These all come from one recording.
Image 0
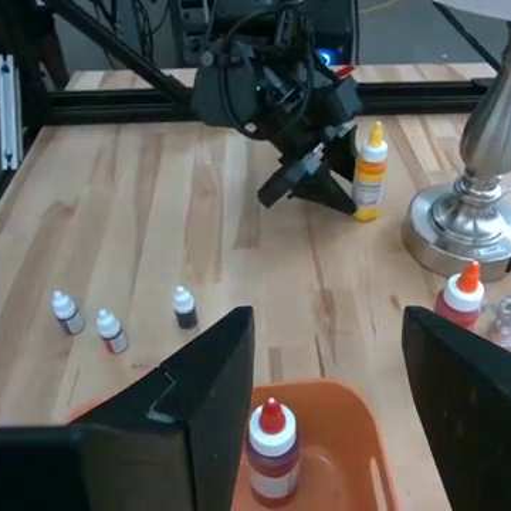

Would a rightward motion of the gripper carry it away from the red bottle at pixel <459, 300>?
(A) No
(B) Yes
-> (A) No
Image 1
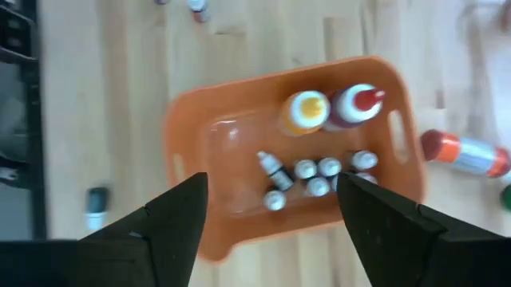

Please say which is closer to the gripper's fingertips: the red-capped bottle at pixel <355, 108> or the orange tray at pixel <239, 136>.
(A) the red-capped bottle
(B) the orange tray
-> (A) the red-capped bottle
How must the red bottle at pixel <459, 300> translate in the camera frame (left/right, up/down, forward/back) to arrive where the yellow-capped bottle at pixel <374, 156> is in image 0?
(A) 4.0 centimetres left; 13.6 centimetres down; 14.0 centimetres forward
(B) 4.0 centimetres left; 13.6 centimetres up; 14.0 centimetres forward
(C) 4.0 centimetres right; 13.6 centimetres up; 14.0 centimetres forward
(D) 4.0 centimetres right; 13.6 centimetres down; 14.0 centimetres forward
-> (B) 4.0 centimetres left; 13.6 centimetres up; 14.0 centimetres forward
